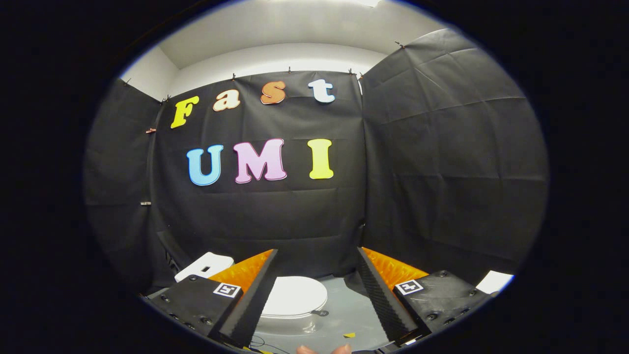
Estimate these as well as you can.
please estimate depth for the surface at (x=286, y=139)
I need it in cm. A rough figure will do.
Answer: Roughly 110 centimetres.
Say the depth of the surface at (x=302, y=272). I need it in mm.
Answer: Roughly 1143 millimetres.
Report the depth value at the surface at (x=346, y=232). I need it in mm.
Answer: Roughly 1183 millimetres.
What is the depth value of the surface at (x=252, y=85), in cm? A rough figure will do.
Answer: Roughly 106 centimetres.
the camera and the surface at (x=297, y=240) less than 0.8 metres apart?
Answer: No.
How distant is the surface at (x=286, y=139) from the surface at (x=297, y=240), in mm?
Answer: Roughly 859 millimetres.
